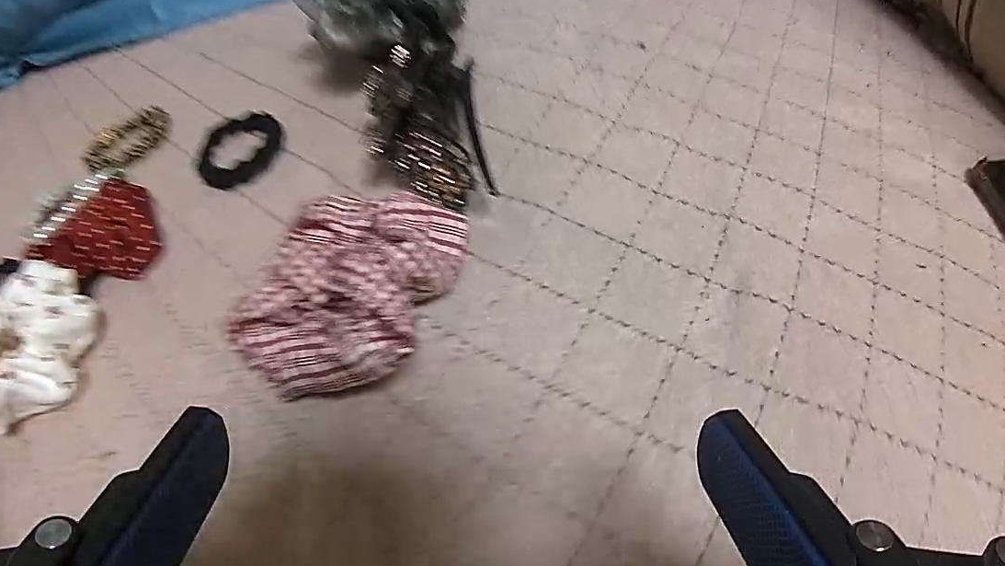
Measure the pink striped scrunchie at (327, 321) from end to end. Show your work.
Actual size ≈ 8.8 cm
Edge pixels: (279, 394), (414, 196)
Size in pixels = √((414 − 279)² + (394 − 196)²) = 240 px
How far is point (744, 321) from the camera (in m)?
0.183
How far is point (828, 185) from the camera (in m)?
0.218
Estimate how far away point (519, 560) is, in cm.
14.6
